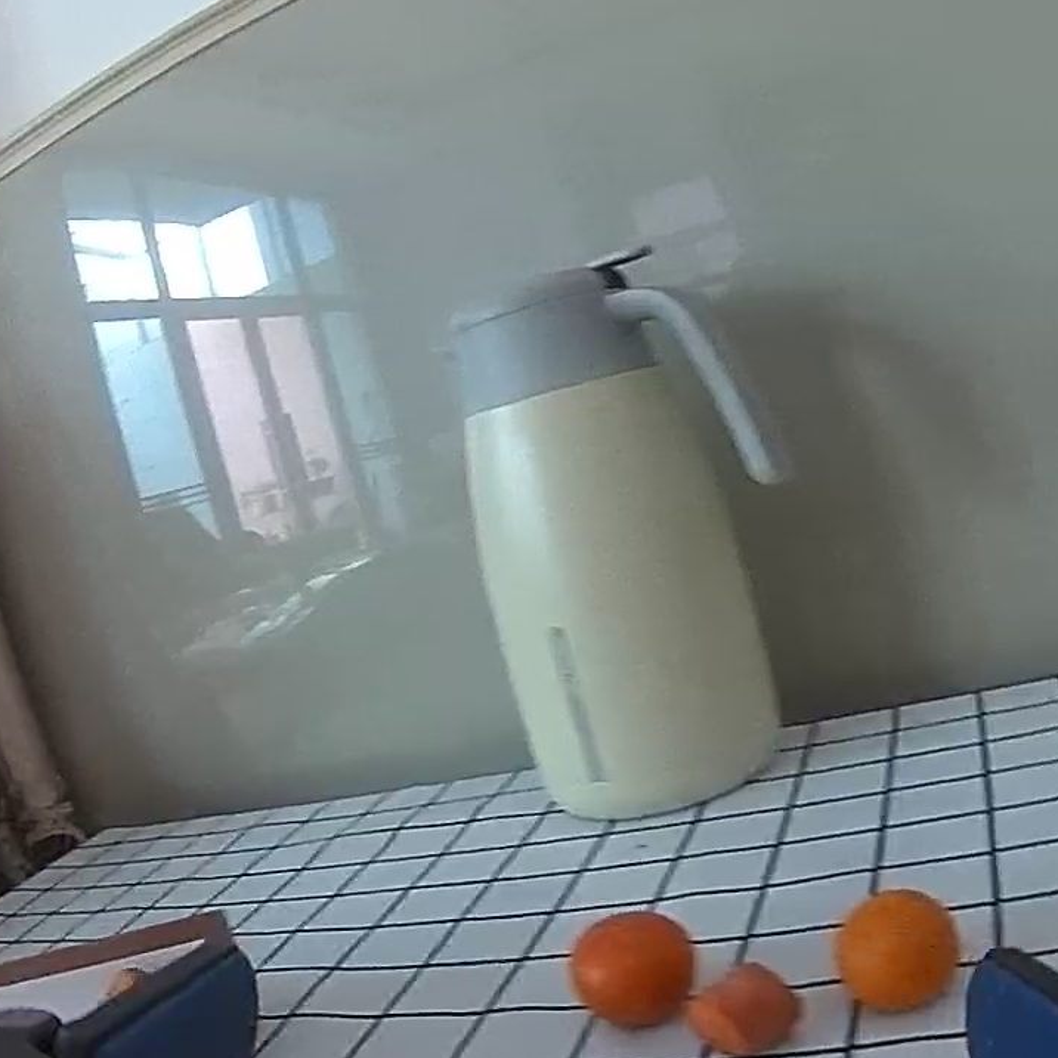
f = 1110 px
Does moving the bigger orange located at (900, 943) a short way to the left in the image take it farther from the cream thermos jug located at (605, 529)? no
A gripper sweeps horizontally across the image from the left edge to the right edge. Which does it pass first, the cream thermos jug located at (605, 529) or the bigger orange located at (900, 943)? the cream thermos jug
